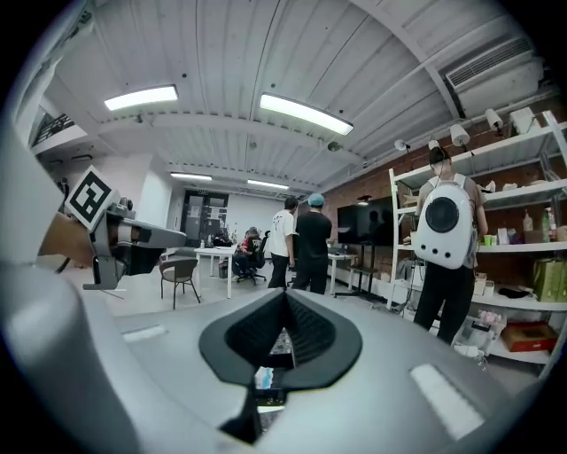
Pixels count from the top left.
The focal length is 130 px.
How much distance lies between the surface at (304, 186) and the surface at (335, 257), point to point (feet)? Return JSON.
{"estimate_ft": 8.8}
Next, the distance between the surface at (302, 165) and the surface at (279, 161). (in feet) Return JSON.
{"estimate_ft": 1.9}
How far is the surface at (235, 281) from where the picture was taken (feet)? Return JSON.
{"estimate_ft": 8.6}
Is the surface at (229, 127) set back farther from the camera than the surface at (279, 161)? Return JSON.
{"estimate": false}
Check which of the surface at (302, 165) and the surface at (216, 214) is farther from the camera. Return JSON.
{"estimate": "surface at (216, 214)"}
Can you tell if the surface at (304, 186) is closer to the camera than the surface at (335, 257)? Return JSON.
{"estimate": false}
